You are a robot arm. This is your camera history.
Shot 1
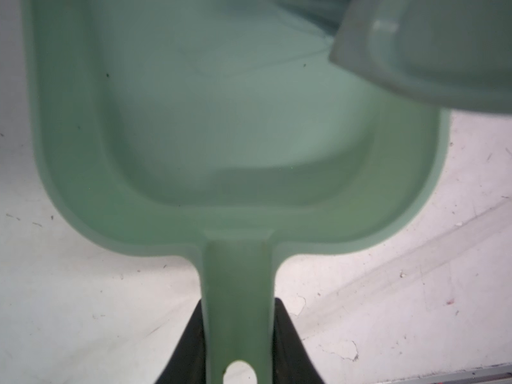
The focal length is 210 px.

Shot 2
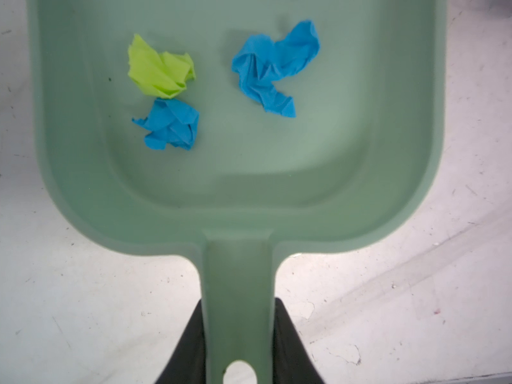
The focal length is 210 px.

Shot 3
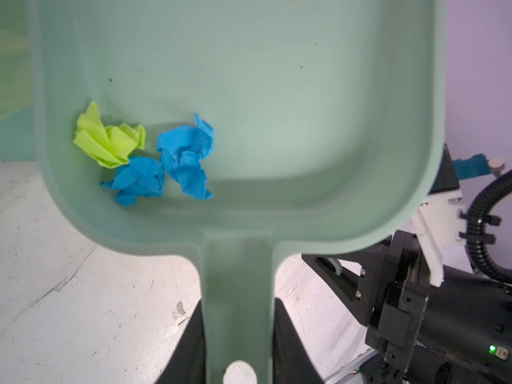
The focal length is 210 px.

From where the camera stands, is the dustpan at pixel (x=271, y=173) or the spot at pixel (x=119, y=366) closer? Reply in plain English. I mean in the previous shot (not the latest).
Pretty sure it's the dustpan at pixel (x=271, y=173).

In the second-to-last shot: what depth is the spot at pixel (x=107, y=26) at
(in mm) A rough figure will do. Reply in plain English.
About 95 millimetres.

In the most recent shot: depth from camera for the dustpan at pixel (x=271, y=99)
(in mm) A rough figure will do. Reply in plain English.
99 millimetres.

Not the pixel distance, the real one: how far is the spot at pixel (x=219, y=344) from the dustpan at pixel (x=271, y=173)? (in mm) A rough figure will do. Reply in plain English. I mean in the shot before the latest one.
Roughly 69 millimetres in a straight line.

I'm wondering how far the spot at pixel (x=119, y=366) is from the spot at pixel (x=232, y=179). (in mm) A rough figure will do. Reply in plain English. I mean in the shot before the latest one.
Around 172 millimetres.

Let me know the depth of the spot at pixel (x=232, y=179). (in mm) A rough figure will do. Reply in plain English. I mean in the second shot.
106 millimetres, roughly.

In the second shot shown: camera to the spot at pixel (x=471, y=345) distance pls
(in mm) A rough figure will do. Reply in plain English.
I'd say 193 millimetres.

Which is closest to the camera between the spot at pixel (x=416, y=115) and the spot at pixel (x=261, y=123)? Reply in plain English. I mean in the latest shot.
The spot at pixel (x=416, y=115) is closest.

